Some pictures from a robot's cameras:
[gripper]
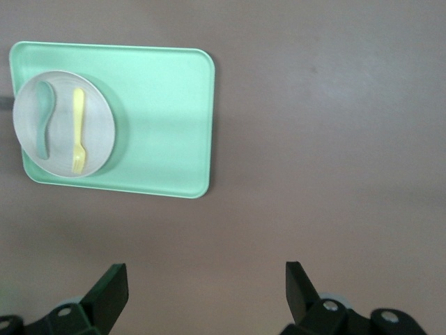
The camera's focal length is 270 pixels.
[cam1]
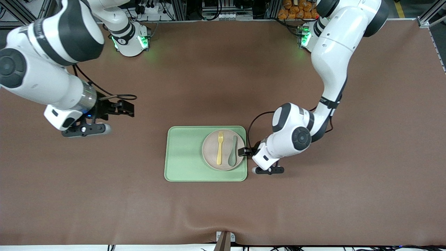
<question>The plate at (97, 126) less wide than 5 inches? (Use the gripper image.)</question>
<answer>no</answer>
